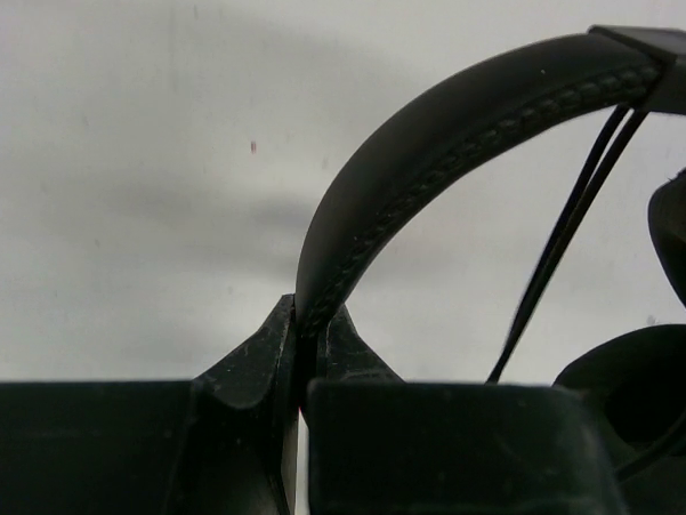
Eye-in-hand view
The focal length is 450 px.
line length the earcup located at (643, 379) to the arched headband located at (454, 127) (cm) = 13.9
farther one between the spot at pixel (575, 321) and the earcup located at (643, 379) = spot at pixel (575, 321)
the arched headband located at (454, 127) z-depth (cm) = 8.7
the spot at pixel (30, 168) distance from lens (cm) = 28.8
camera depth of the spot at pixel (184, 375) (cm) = 32.1
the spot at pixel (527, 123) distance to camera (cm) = 8.3
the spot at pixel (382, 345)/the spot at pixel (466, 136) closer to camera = spot at pixel (466, 136)
